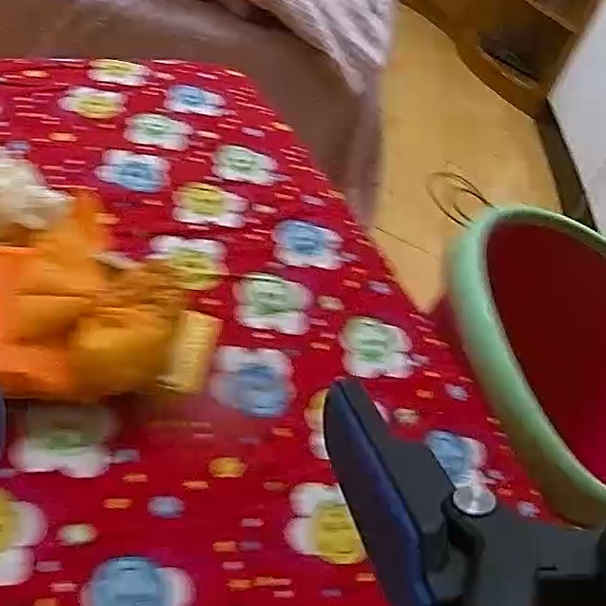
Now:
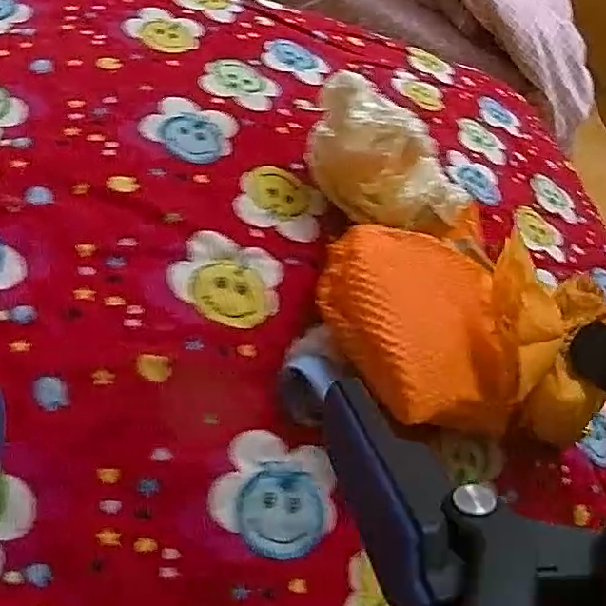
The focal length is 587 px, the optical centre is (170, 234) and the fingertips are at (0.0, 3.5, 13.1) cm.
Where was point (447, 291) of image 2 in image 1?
out of view
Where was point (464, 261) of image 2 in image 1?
[13, 255]
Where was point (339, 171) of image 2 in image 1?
out of view
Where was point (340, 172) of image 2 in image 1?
out of view
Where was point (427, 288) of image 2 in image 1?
out of view
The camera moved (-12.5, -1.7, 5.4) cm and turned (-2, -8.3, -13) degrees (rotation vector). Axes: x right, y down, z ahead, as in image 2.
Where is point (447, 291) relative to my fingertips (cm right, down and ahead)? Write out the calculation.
Match in image 1: out of view, so can't triangulate
Depth ≈ 16.4 cm
Right of the camera ≈ 8.4 cm
Down from the camera ≈ 1.7 cm
From the fingertips = (right, down, depth) - fingertips = (8.4, 1.7, 16.4) - (0.0, 3.5, 13.1) = (8.4, -1.8, 3.3) cm
Would the fingertips close on that exact spot? no
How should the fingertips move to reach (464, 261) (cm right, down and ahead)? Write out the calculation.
Match in image 1: (13, 255)
Lens distortion: too large to triangulate
Depth ≈ 17.6 cm
Right of the camera ≈ 9.7 cm
Down from the camera ≈ 0.9 cm
From the fingertips = (right, down, depth) - fingertips = (9.7, 0.9, 17.6) - (0.0, 3.5, 13.1) = (9.7, -2.6, 4.5) cm
Would the fingertips close on that exact spot? no
